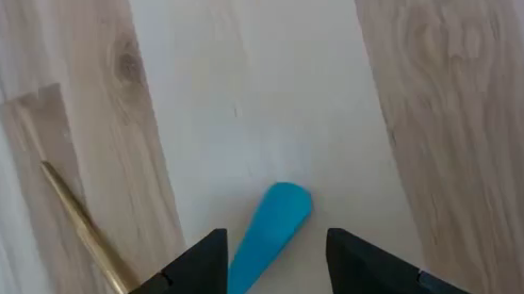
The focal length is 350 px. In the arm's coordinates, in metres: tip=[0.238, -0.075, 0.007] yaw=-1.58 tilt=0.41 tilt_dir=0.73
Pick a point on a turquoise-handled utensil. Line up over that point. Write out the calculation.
Turquoise-handled utensil: at (264, 238)
Spot straight below the gripper: (285, 236)
Offset right in the image ≈ -0.007 m
Offset up in the image ≈ -0.001 m
Image right, in the arm's axes = (cos(yaw), sin(yaw)) = (cos(-1.58), sin(-1.58)) = (-0.009, -1.000)
Image up, in the arm's axes = (-sin(yaw), cos(yaw)) = (1.000, -0.009)
Move = offset right · image right + offset up · image up = -0.007 · (-0.009, -1.000) + (-0.001) · (1.000, -0.009) = (-0.001, 0.007) m
New position = tip + move = (0.238, -0.075) + (-0.001, 0.007) = (0.237, -0.068) m
Distance to move = √((-0.001)² + 0.007²) = 0.007 m
Lined up before moving (within 0.02 m)? 0.007 < 0.02, so yes
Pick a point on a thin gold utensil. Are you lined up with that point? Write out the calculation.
Thin gold utensil: at (85, 231)
Spot straight below the gripper: (285, 236)
Offset right in the image ≈ -0.091 m
Offset up in the image ≈ -0.004 m
Image right, in the arm's axes = (cos(yaw), sin(yaw)) = (cos(-1.58), sin(-1.58)) = (-0.009, -1.000)
Image up, in the arm's axes = (-sin(yaw), cos(yaw)) = (1.000, -0.009)
Move = offset right · image right + offset up · image up = -0.091 · (-0.009, -1.000) + (-0.004) · (1.000, -0.009) = (-0.003, 0.091) m
New position = tip + move = (0.238, -0.075) + (-0.003, 0.091) = (0.235, 0.016) m
Distance to move = √((-0.003)² + 0.091²) = 0.091 m
Lined up (within 0.02 m)? 0.091 ≥ 0.02, so no
